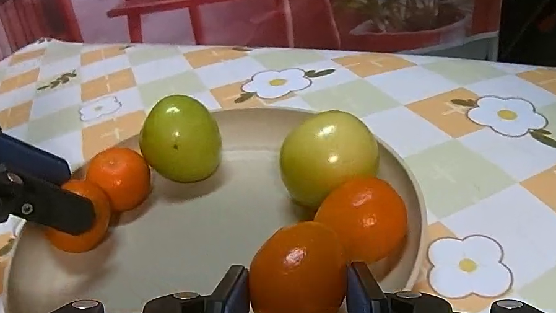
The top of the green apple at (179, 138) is 48 millimetres above the table.
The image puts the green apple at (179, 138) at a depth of 238 millimetres.
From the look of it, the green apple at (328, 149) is 206 millimetres from the camera.
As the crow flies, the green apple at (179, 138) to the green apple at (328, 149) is 82 millimetres.
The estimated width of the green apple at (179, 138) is 45 millimetres.
